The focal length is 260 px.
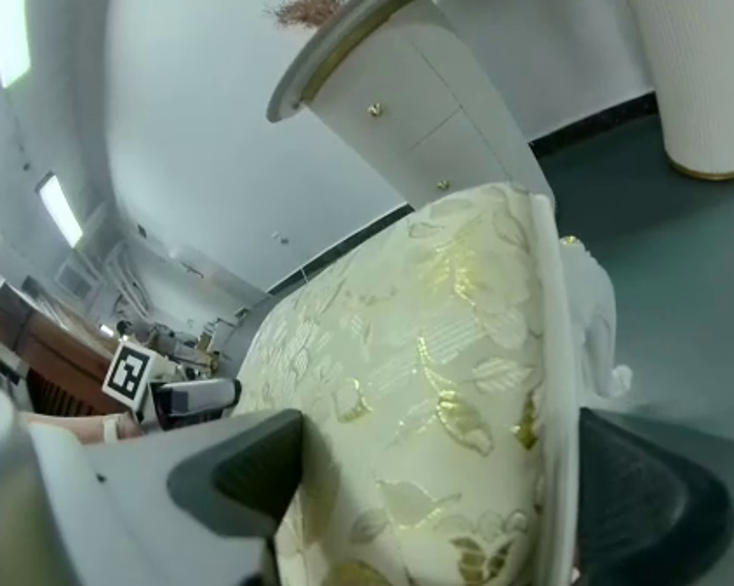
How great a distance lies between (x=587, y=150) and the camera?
0.660 metres

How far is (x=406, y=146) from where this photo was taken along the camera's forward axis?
0.513 metres

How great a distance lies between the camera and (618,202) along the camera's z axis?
51.2 centimetres

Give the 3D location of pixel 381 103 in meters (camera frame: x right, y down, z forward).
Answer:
(0.013, -0.371, 0.447)

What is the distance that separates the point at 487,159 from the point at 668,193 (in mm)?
551

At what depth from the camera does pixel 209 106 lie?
3.834ft

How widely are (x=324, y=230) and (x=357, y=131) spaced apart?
1.280 meters

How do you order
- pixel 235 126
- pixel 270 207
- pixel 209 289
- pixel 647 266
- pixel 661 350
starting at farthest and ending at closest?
1. pixel 209 289
2. pixel 270 207
3. pixel 235 126
4. pixel 647 266
5. pixel 661 350

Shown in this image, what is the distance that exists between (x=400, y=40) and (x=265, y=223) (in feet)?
5.770

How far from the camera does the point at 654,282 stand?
1.237ft

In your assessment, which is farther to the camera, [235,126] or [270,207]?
[270,207]

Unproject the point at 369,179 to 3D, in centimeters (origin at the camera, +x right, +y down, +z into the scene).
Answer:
(-0.2, -58.4, 130.0)

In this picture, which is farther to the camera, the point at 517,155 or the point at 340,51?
the point at 517,155

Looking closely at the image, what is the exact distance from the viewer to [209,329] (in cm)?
574.3

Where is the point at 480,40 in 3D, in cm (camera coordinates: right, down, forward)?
(32.1, -83.0, 58.4)

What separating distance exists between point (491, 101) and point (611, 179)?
505 millimetres

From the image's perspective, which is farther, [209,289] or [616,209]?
[209,289]

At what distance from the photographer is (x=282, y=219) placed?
1.828 m

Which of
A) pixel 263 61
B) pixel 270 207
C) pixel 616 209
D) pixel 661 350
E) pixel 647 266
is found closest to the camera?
pixel 661 350

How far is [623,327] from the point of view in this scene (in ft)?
1.350

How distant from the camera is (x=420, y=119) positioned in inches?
18.05

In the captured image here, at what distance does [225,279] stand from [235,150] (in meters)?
2.168

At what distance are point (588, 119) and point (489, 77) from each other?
1.366ft
